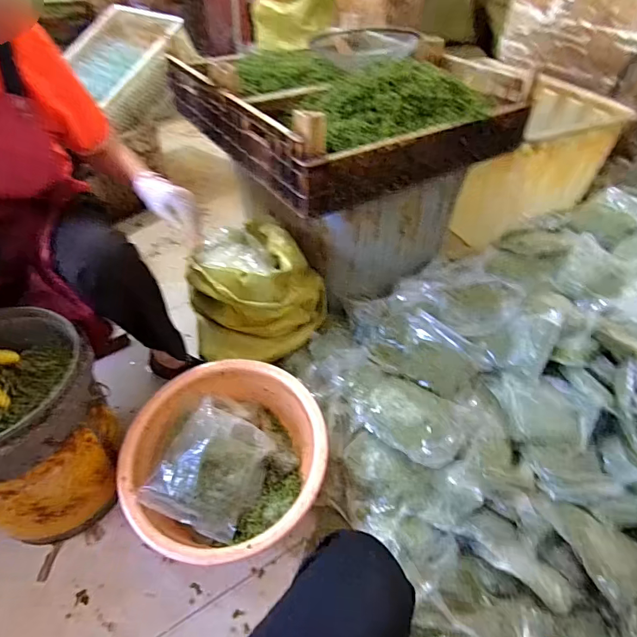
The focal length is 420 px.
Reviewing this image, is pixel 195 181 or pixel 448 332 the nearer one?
pixel 448 332

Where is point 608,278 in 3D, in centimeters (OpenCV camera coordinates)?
(70.3, -9.7, 102.5)

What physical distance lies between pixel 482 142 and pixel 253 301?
0.674 metres

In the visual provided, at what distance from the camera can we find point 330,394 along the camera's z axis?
945 millimetres

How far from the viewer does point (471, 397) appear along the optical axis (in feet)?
3.139

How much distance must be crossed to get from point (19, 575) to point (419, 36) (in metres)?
1.614

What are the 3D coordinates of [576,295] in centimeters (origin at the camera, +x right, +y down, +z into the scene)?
(62.5, -5.5, 102.4)

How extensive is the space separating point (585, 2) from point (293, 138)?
149.6 centimetres

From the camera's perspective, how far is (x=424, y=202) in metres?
1.122

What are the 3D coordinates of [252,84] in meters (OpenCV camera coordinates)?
(-0.182, -0.643, 1.163)

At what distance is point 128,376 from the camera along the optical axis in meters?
1.234

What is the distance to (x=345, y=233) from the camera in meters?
1.073

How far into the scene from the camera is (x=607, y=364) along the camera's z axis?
0.938 m

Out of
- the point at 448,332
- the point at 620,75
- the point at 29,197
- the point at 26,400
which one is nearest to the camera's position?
the point at 26,400

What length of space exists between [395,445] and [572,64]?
1.691m

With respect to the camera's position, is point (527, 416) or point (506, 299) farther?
point (506, 299)

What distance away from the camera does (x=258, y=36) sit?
83.50 inches

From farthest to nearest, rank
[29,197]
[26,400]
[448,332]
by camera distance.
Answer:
[448,332], [29,197], [26,400]

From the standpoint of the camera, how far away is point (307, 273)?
105.0cm

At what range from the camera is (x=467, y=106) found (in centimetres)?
93.3

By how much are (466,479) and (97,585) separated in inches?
28.10

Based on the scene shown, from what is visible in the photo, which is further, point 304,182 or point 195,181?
point 195,181

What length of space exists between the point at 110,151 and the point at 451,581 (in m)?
1.096
